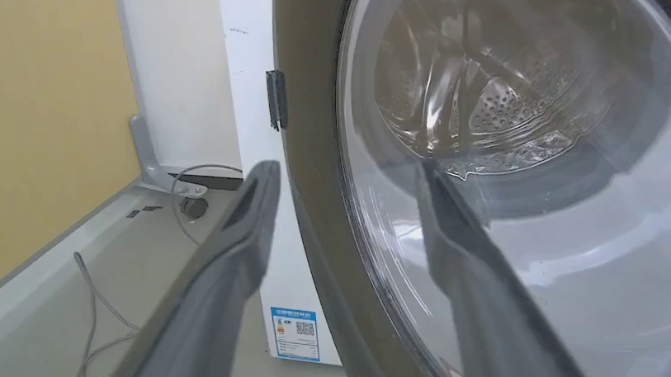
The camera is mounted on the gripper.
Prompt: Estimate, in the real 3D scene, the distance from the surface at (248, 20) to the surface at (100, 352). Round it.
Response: 67 centimetres

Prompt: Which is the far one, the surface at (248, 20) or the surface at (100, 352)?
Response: The surface at (100, 352)

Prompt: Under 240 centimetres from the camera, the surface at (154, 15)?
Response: Yes

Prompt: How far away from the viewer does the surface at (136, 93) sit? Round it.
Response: 107 centimetres

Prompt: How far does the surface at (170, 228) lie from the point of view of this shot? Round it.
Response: 107 centimetres

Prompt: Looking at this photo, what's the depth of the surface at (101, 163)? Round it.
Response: 101 centimetres

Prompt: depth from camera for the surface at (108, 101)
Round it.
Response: 99 centimetres

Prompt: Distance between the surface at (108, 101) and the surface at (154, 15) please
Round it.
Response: 24 centimetres

